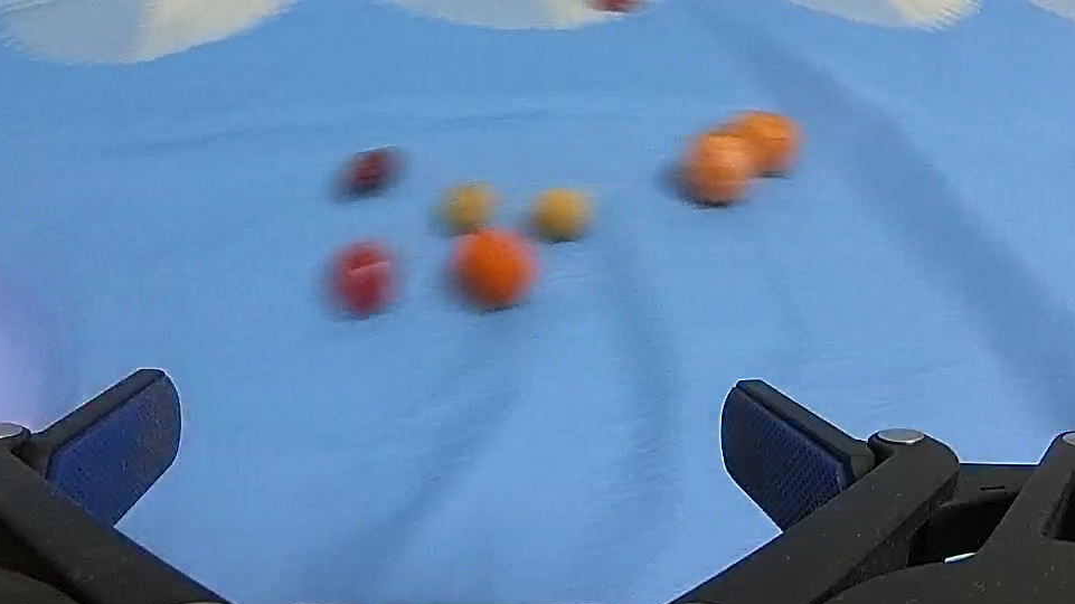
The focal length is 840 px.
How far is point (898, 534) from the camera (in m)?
0.069
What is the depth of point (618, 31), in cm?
57.5
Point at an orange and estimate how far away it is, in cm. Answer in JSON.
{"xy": [492, 262], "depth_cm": 36.5}
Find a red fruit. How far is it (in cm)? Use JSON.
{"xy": [361, 266], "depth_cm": 37.3}
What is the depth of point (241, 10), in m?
0.600
